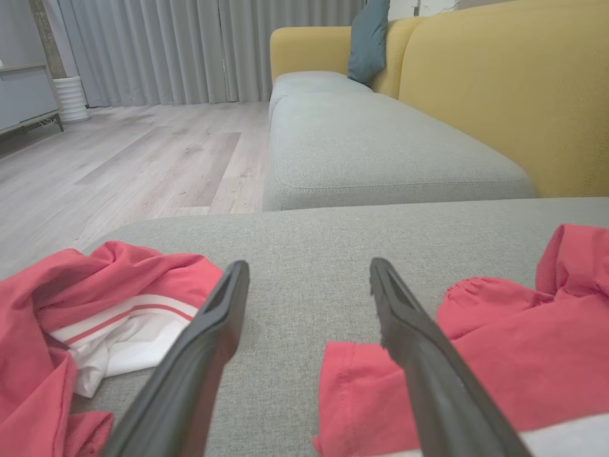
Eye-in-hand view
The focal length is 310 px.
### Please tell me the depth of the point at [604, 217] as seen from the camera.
about 37.5 cm

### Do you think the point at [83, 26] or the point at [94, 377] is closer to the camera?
the point at [94, 377]

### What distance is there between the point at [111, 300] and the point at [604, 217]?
about 54.8 cm

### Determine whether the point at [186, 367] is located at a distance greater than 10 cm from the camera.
no

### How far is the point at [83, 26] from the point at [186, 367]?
about 423.2 cm

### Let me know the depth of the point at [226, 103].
about 341.1 cm

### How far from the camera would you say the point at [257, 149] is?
about 195.2 cm

